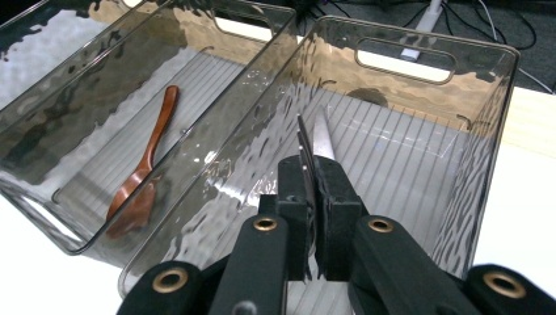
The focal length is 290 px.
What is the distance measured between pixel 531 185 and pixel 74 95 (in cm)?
41.5

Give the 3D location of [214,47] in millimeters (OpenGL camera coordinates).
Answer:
(-81, 140, -364)

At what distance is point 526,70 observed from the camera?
113.0cm

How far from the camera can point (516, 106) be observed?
0.28 m

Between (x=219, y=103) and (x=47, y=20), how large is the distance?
0.34 metres

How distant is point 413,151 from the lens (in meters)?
0.25

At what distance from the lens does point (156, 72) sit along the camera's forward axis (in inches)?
13.53

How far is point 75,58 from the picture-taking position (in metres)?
0.28

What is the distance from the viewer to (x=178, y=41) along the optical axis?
36.3 cm

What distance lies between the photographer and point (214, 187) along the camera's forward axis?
202 mm

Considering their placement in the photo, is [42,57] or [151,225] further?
[42,57]

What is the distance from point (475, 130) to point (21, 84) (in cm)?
52.9

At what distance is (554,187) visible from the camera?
0.714 ft

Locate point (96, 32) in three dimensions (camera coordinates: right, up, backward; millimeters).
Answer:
(-275, 190, -428)

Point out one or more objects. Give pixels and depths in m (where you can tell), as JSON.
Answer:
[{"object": "thin metal utensil", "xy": [321, 135], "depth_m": 0.272}, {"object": "spoon", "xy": [140, 177]}]

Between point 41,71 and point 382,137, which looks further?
point 41,71

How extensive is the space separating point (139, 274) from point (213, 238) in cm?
7.2

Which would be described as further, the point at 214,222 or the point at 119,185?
the point at 119,185
